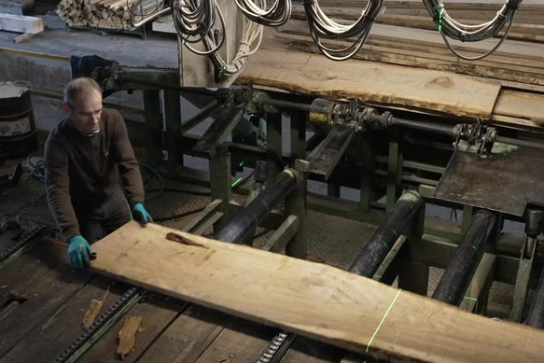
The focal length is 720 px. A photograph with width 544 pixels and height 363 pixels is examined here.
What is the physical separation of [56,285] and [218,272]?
527mm

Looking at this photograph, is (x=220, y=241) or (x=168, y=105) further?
(x=168, y=105)

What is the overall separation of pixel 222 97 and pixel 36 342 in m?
1.87

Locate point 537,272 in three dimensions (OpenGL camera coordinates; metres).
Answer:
(1.14, -0.39, -3.07)

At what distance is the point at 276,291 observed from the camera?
2130mm

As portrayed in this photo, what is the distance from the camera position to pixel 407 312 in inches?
79.8

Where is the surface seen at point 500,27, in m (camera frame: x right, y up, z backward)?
(0.64, 0.43, -2.01)

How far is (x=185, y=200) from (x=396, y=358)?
2.58m

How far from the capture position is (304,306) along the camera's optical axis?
6.74 ft

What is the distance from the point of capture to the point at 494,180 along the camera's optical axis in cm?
290

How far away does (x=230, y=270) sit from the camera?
7.36 ft

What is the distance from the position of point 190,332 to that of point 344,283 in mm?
481

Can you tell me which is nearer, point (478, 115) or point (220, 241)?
point (220, 241)

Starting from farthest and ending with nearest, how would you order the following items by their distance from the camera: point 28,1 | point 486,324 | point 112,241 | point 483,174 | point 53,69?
1. point 28,1
2. point 53,69
3. point 483,174
4. point 112,241
5. point 486,324

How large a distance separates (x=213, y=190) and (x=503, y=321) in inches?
74.3

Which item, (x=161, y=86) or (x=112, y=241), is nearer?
(x=112, y=241)

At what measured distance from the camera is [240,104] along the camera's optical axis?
11.7ft

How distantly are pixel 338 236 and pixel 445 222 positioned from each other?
58 centimetres

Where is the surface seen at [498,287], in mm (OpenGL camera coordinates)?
(1164, -546, -3680)

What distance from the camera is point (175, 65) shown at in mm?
5968

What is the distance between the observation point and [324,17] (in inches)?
88.6

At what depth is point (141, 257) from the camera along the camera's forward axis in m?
2.32

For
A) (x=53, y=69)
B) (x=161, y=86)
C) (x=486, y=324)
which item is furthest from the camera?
(x=53, y=69)
